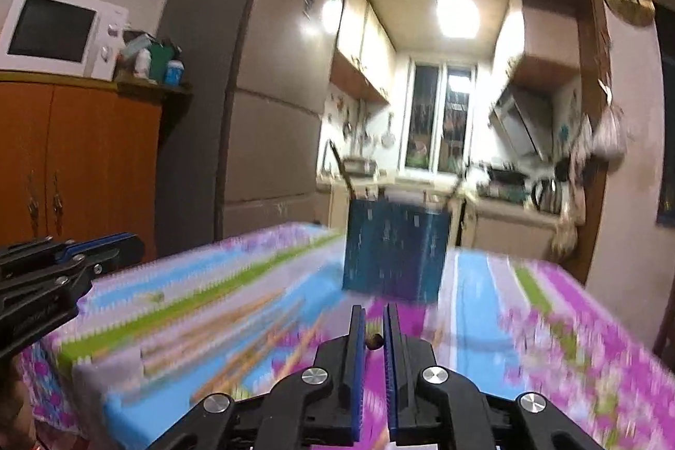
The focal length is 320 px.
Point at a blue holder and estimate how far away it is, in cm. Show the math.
Pixel: (394, 253)
Opposite edges: (346, 242), (444, 256)
Apparent span = √((444 − 346)² + (256 − 242)²) = 99 px
True span ≈ 14.1 cm
Distance from the camera = focal length × true span / apparent span = 320 × 14.1 / 99 = 45.6 cm
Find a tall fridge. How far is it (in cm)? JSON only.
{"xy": [253, 30], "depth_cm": 79.8}
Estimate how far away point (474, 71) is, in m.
3.246
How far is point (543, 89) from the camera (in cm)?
186.0
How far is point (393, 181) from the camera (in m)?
3.279
